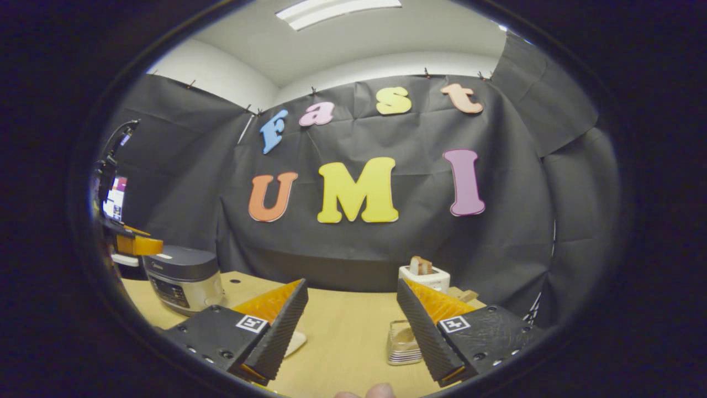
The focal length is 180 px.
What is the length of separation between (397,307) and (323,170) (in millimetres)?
748

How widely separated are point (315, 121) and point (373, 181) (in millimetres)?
616

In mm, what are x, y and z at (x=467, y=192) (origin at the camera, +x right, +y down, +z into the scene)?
(463, -107, 620)

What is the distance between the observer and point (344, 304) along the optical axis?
1.964 feet

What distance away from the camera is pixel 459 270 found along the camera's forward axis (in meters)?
0.62

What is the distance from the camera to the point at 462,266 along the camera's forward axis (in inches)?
24.22

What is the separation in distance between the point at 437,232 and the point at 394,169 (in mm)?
344

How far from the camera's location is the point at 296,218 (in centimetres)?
85.5

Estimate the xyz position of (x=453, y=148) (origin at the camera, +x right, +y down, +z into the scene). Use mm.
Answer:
(449, -332, 664)

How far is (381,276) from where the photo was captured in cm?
69.8

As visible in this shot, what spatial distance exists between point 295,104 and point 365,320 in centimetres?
154.7

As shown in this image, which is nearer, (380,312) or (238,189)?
(380,312)

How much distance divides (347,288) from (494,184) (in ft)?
2.67

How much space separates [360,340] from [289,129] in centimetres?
129.1

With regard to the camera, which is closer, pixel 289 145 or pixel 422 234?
pixel 422 234

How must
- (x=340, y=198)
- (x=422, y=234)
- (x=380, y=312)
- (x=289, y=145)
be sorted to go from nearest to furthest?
(x=380, y=312) < (x=422, y=234) < (x=340, y=198) < (x=289, y=145)

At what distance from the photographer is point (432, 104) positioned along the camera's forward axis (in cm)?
73.1

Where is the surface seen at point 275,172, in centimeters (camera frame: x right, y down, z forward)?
(-44.5, -28.9, 97.8)

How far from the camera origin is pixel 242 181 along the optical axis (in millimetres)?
1041

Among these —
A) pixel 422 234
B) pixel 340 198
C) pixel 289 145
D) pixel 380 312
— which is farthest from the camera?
pixel 289 145

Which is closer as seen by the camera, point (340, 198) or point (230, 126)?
point (340, 198)

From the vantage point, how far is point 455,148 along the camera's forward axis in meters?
0.66

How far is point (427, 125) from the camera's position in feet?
2.37
